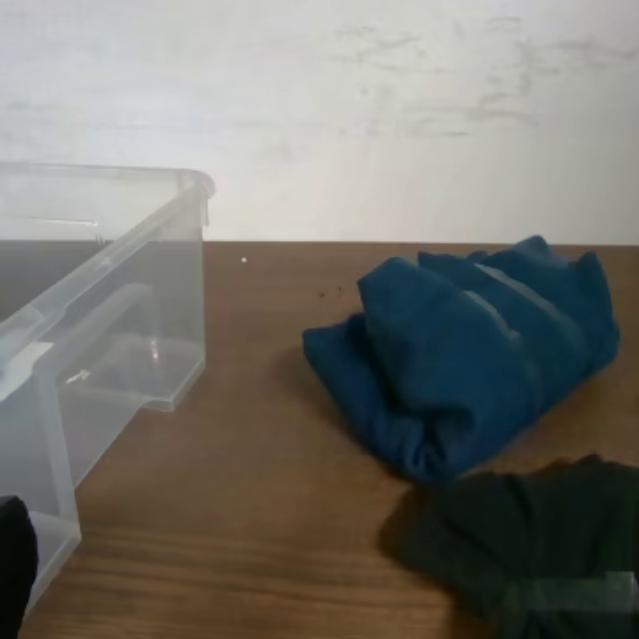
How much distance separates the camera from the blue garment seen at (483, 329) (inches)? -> 12.0
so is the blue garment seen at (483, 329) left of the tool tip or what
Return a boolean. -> False
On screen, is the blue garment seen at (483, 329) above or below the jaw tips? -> Above
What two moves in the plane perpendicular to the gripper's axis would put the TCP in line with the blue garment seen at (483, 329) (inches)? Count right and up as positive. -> 3.6, -2.4
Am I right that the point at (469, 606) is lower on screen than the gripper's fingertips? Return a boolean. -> True
